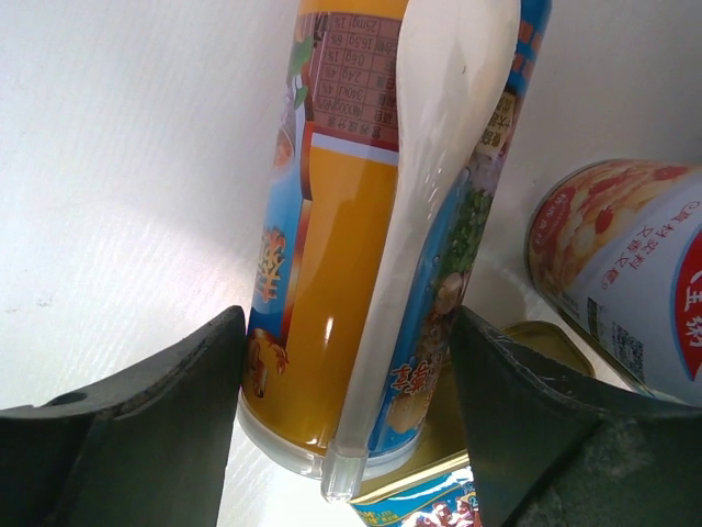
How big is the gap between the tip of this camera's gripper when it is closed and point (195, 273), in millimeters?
71

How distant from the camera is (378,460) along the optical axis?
0.120m

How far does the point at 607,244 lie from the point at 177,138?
0.491ft

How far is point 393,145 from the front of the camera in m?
0.095

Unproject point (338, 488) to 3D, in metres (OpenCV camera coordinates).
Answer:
(-0.004, 0.059, 0.111)

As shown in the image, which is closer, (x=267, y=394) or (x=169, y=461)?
(x=169, y=461)

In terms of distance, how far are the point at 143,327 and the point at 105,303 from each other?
1.9 cm

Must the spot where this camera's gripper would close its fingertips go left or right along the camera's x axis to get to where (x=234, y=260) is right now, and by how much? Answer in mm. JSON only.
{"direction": "left", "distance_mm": 47}

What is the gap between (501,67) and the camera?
89mm

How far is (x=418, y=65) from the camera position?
0.087m

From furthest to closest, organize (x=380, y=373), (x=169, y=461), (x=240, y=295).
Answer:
(x=240, y=295)
(x=380, y=373)
(x=169, y=461)

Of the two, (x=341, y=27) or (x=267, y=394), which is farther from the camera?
(x=267, y=394)

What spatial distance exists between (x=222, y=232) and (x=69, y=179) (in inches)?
2.49

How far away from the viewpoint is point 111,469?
6.2 cm

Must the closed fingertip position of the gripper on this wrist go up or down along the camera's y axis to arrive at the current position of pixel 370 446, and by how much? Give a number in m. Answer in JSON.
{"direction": "down", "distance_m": 0.030}

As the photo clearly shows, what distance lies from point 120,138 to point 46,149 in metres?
0.030

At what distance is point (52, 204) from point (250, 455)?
140 mm

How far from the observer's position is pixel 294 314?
111 millimetres

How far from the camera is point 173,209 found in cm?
17.0

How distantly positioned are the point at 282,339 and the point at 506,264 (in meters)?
0.101

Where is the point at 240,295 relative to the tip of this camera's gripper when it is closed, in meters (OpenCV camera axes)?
(-0.045, -0.005, 0.030)

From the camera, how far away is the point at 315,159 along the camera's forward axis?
10.3 centimetres

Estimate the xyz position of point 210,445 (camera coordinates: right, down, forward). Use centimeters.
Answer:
(-3.5, 4.4, 10.3)

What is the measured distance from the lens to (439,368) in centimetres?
12.4

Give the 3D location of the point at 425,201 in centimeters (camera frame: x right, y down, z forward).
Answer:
(1.6, -1.4, 9.4)

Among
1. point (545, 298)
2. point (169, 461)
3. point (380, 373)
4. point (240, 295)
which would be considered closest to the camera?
point (169, 461)
